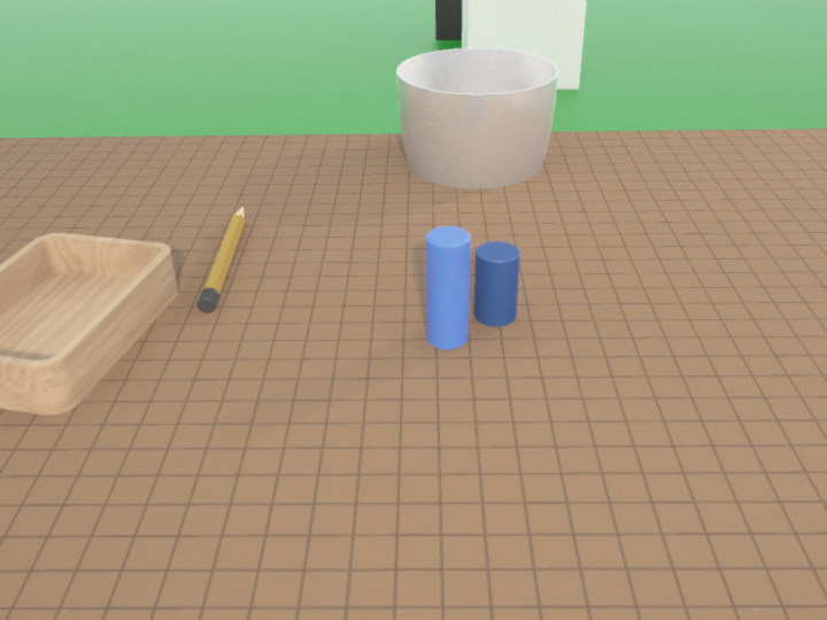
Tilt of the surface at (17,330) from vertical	90 deg
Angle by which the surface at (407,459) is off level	0 deg
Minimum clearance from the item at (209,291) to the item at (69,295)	1.6 centimetres
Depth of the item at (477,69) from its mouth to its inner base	6.4 centimetres
